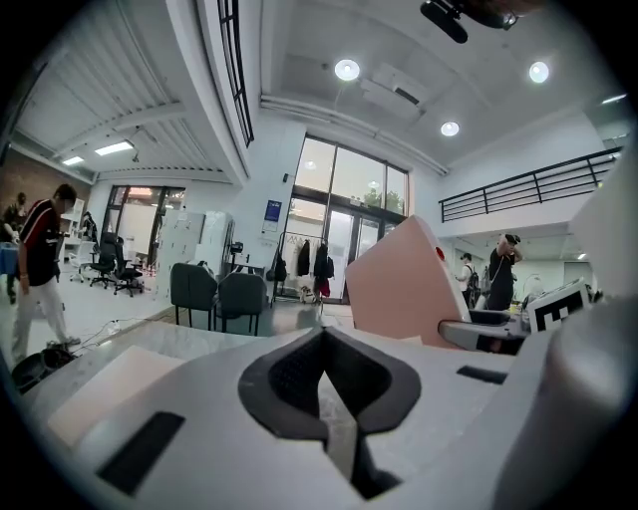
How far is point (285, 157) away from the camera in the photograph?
3.190 m

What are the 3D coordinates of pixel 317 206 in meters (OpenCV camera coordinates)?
(-0.077, -1.128, 3.600)

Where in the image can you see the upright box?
(404, 289)

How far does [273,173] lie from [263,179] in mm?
269

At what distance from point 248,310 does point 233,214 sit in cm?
237.7

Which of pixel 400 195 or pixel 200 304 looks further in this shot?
pixel 400 195

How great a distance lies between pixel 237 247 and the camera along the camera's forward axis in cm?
205.1

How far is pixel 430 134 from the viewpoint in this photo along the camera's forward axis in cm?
344.0

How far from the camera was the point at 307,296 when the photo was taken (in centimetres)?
299.6

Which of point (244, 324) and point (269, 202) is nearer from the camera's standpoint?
point (244, 324)

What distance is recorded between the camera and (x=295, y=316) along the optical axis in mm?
2525

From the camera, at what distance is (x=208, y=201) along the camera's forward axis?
2.715m

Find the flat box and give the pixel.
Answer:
[110,383]

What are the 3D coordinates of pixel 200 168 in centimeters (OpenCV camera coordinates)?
(-265.6, -186.2, 255.8)

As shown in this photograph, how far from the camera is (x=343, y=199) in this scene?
12.208 feet

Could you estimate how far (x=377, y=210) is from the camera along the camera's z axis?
3.982 metres

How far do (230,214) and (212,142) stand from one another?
56.88 inches

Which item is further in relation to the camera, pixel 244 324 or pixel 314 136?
pixel 314 136

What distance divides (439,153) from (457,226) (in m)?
2.747
